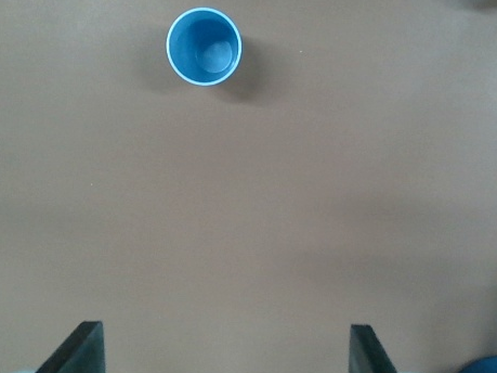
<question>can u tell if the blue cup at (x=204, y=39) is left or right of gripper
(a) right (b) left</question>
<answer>(b) left</answer>
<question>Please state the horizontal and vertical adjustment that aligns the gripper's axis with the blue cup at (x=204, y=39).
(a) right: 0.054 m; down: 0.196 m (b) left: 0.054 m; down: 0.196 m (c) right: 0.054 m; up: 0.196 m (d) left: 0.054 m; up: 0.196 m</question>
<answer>(d) left: 0.054 m; up: 0.196 m</answer>
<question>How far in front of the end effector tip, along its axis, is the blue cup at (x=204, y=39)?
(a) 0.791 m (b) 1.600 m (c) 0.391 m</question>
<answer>(c) 0.391 m</answer>
